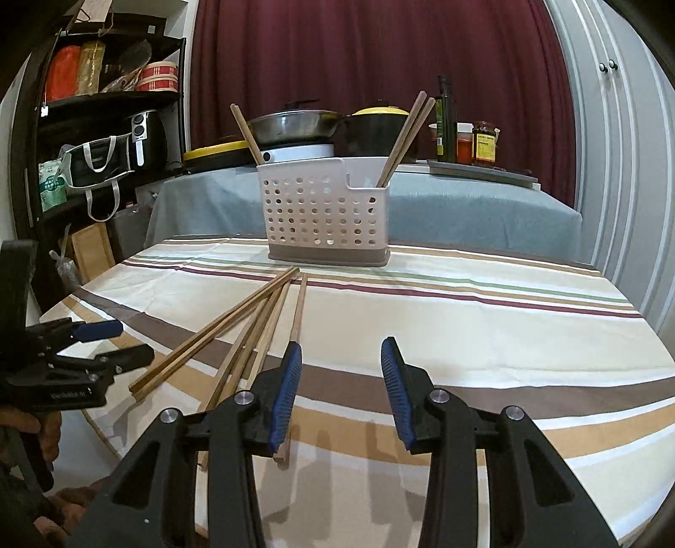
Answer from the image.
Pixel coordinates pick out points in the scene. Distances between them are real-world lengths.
(1) If I drew a straight line from the spot at column 314, row 120 to the spot at column 367, row 313, how long would it be? No need to be exact. Tell me briefly.
Solution: approx 64 cm
(2) Okay, the spot at column 314, row 120 versus the spot at column 450, row 474: which one's closer to the camera? Tell me briefly.
Solution: Should be the spot at column 450, row 474.
(3) Farther one, the spot at column 367, row 313 or the spot at column 285, row 159? Tell me briefly.
Solution: The farther one is the spot at column 285, row 159.
(4) Give the depth of the spot at column 346, row 367 relative to the camera. No need to be exact. Tell me briefly.
Solution: Estimated at 19 cm.
(5) Less than 30 cm between the lens and the spot at column 191, row 217?
Solution: no
(6) What's the camera depth reading for the spot at column 219, row 191? No need to be exact. Tell me briefly.
Solution: 66 cm.
(7) Report the point-to-point distance between the spot at column 346, row 367 and the spot at column 285, row 159. No need to be exact. Tell me briefly.
Solution: Best guess: 67 cm.
(8) Compute the norm of the vector from the spot at column 219, row 191 to the spot at column 450, row 474. No need to be exact. Tell me briefly.
Solution: Looks like 79 cm.
